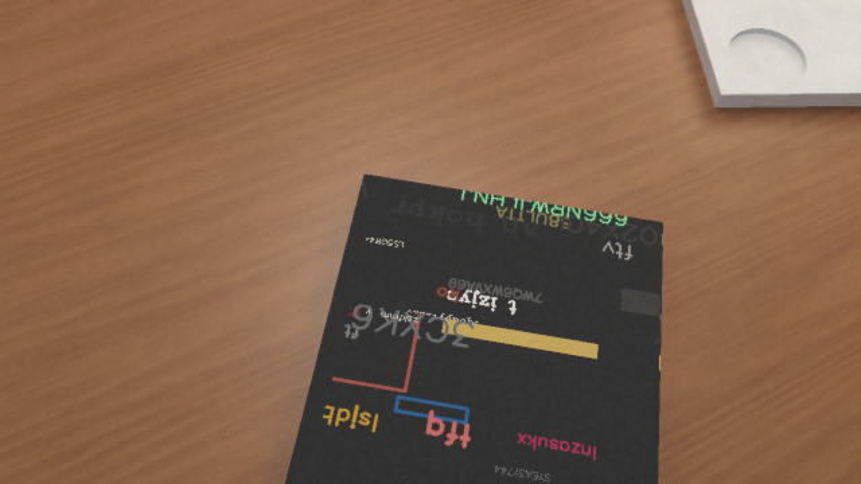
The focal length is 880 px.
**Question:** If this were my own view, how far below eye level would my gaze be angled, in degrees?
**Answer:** 57

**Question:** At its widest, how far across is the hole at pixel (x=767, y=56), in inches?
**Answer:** 1.9

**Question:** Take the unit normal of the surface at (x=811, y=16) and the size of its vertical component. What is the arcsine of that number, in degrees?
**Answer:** 90

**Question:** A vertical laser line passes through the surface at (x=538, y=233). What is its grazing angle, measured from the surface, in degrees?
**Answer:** 90

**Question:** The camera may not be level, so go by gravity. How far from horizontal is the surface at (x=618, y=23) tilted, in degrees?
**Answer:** 0

